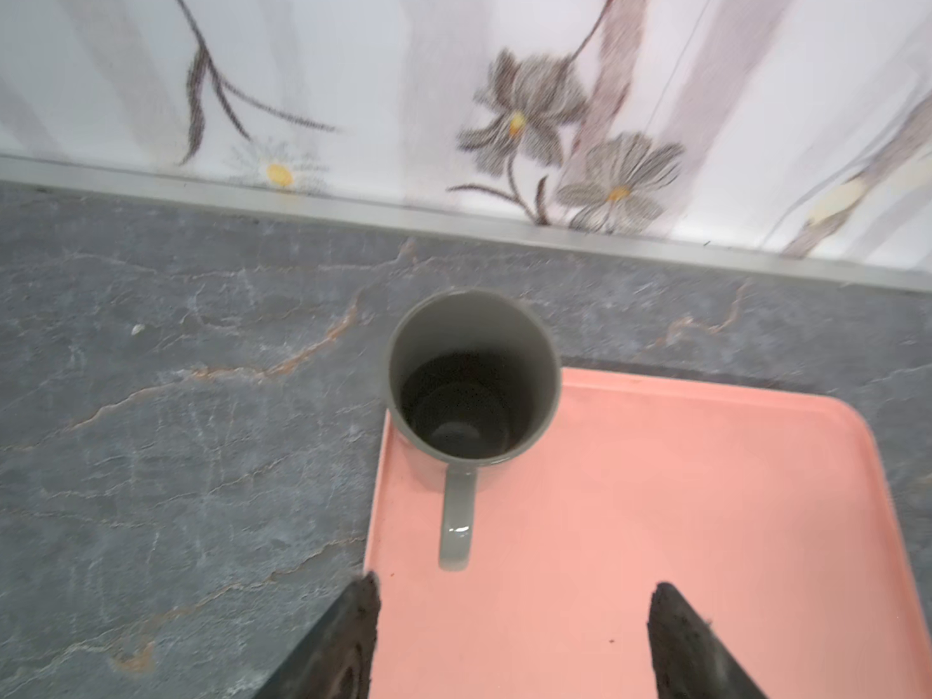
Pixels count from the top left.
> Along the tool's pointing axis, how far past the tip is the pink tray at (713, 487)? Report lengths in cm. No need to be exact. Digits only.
18
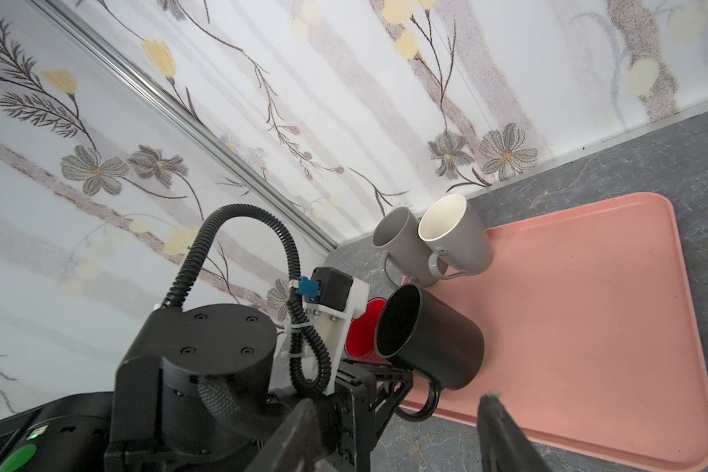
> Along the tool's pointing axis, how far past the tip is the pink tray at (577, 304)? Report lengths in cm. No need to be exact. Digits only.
21
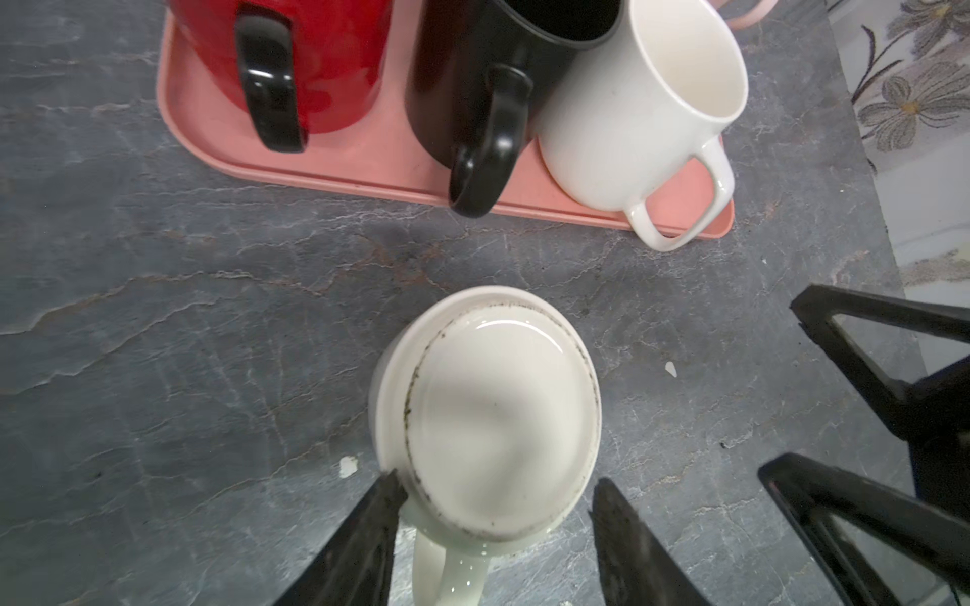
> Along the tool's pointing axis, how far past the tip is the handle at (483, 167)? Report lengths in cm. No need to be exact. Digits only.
8
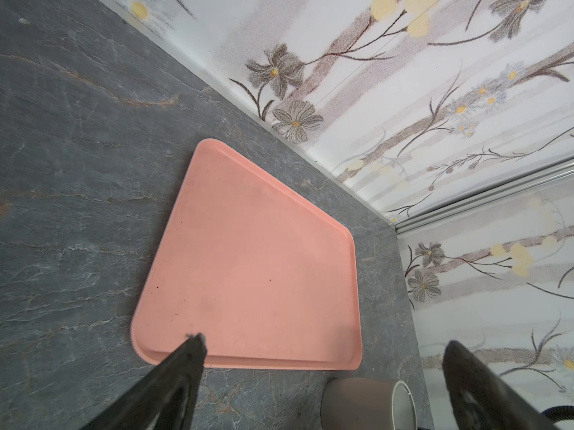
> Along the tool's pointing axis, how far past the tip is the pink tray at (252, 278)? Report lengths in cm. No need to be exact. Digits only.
20
